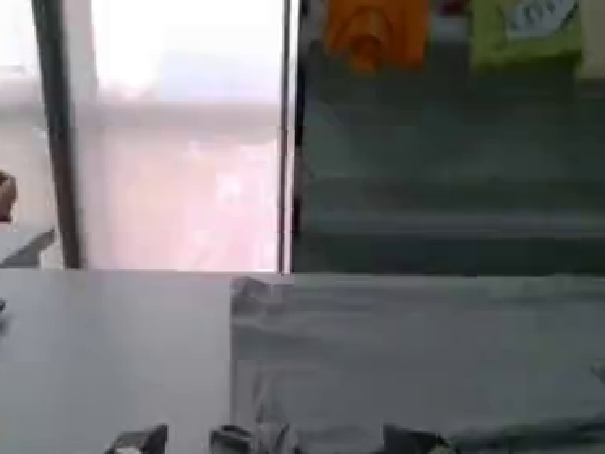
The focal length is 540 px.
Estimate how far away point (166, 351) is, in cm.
40.1
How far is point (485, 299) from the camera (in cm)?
50.2
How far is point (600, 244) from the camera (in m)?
1.412
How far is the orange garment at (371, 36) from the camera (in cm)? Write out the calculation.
True size ≈ 18.1 cm
Opposite edges: (325, 36), (427, 36)
Size in the image = 427 - 325 = 102 px
Distance = focal length × true size / size in the image = 540 × 18.1 / 102 = 95.8 cm
